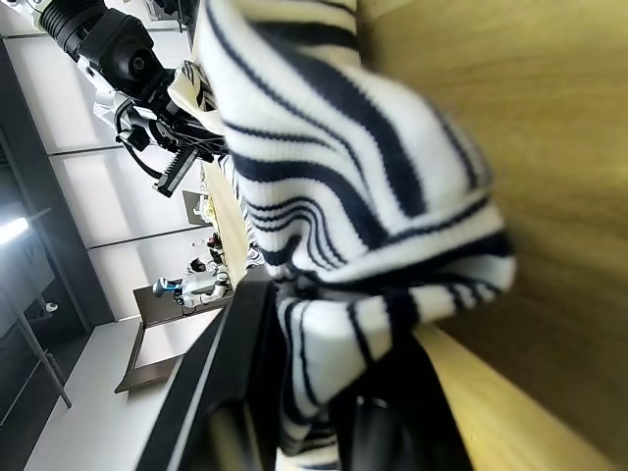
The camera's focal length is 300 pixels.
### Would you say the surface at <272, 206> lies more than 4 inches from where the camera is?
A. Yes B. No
B

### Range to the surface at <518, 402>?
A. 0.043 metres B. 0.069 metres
B

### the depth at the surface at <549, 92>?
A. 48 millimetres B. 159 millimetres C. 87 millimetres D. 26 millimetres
A

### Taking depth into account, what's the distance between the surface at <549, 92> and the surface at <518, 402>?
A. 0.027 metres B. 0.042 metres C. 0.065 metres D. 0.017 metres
C

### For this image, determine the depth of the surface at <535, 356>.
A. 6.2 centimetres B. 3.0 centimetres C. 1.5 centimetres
A

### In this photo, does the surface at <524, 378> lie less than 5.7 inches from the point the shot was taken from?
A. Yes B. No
A

